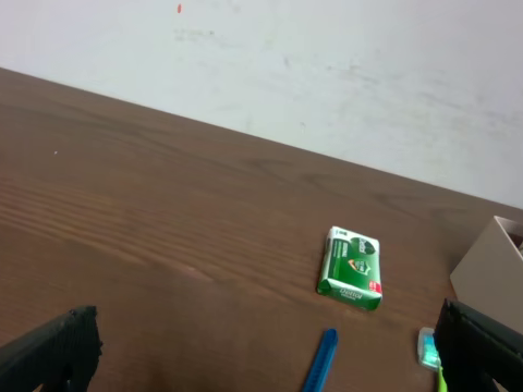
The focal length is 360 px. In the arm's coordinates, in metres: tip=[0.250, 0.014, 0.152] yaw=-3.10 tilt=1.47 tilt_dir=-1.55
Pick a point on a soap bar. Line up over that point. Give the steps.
Soap bar: at (349, 279)
Going straight down, the gripper lands: below the image
Offset right in the image ≈ 0.120 m
Offset up in the image ≈ 0.177 m
Image right, in the arm's axes = (cos(yaw), sin(yaw)) = (cos(-3.10), sin(-3.10)) = (-0.999, -0.042)
Image up, in the arm's axes = (-sin(yaw), cos(yaw)) = (0.042, -0.999)
Move = offset right * image right + offset up * image up = 0.120 * (-0.999, -0.042) + 0.177 * (0.042, -0.999) = (-0.112, -0.182) m
Target = tip + move = (0.250, 0.014) + (-0.112, -0.182) = (0.138, -0.168) m
Distance to move = sqrt((-0.112)^2 + (-0.182)^2) = 0.214 m
Lined up to begin with (within 0.02 m)? 0.214 >= 0.02, so no
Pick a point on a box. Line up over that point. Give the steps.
Box: at (496, 286)
Going straight down, the gripper lands: below the image
Offset right in the image ≈ 0.253 m
Offset up in the image ≈ 0.170 m
Image right, in the arm's axes = (cos(yaw), sin(yaw)) = (cos(-3.10), sin(-3.10)) = (-0.999, -0.042)
Image up, in the arm's axes = (-sin(yaw), cos(yaw)) = (0.042, -0.999)
Move = offset right * image right + offset up * image up = 0.253 * (-0.999, -0.042) + 0.170 * (0.042, -0.999) = (-0.246, -0.180) m
Target = tip + move = (0.250, 0.014) + (-0.246, -0.180) = (0.004, -0.166) m
Distance to move = sqrt((-0.246)^2 + (-0.180)^2) = 0.305 m
Lined up to begin with (within 0.02 m)? 0.305 >= 0.02, so no
